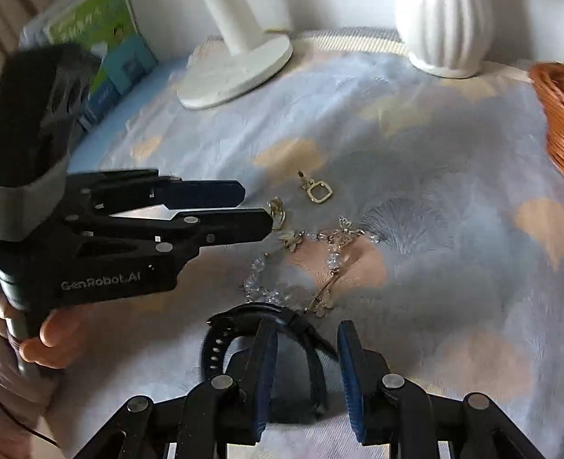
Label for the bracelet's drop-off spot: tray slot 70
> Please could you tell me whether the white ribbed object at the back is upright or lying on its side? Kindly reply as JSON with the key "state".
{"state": "upright"}
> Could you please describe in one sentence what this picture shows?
Two black grippers, one of them held by a hand, reach over a patterned grey cloth where a black strap and some beaded jewellery are lying.
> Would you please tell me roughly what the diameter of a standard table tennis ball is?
About 40 millimetres
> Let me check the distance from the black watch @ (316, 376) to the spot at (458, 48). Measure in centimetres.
26.6
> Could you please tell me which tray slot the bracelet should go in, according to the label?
The bracelet should go in tray slot 70.
